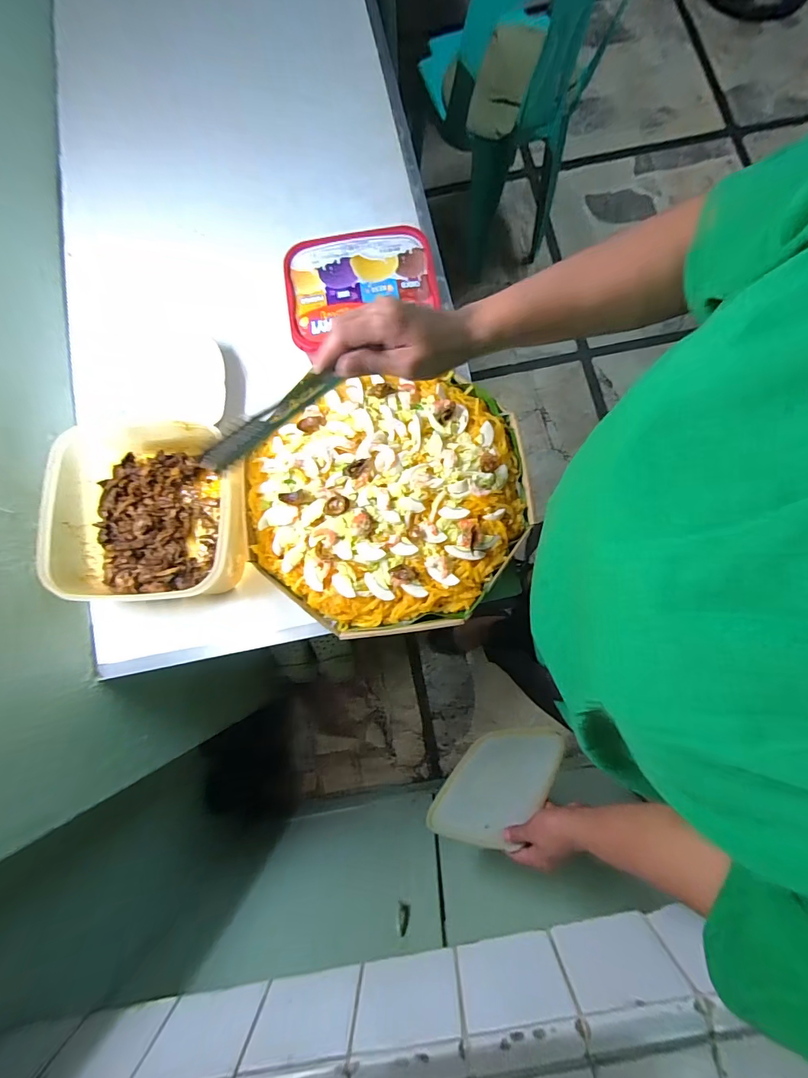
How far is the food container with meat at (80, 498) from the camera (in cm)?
53.9
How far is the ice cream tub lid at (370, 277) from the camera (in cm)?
56.1
